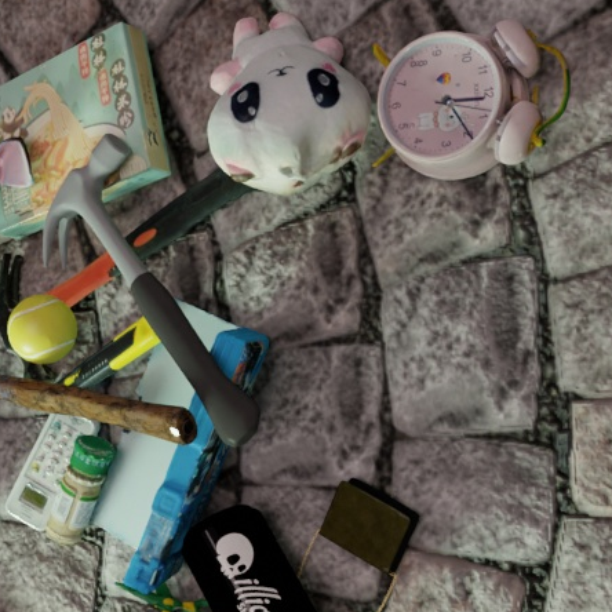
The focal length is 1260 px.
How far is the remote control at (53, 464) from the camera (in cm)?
124.9
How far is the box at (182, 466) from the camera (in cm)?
115.1
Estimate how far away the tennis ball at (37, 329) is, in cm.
118.8
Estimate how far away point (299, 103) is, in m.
1.024
